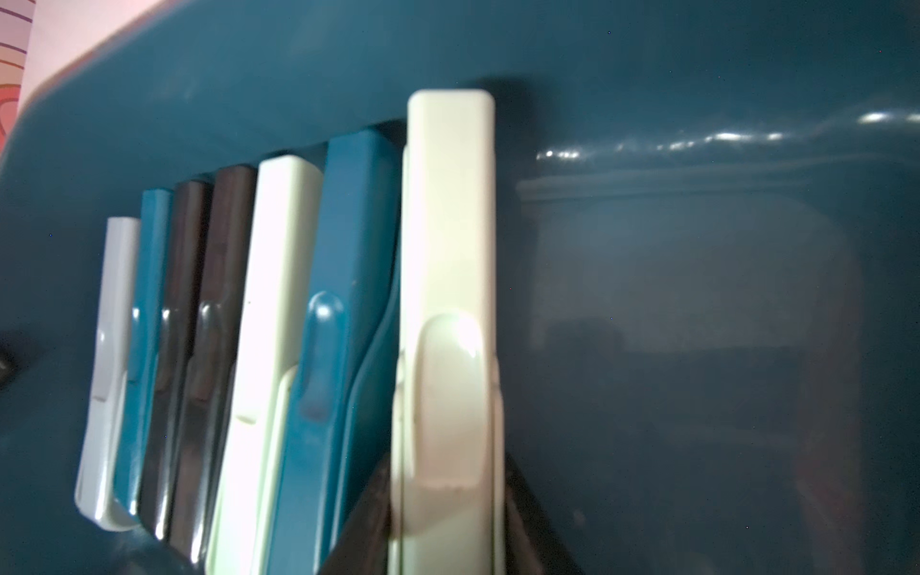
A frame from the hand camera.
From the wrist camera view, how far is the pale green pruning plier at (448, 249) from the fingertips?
Approximately 61 mm
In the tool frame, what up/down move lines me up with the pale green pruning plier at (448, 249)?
Up by 60 mm
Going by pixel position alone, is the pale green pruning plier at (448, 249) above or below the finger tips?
Above
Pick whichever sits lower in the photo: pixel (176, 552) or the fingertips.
Pixel (176, 552)
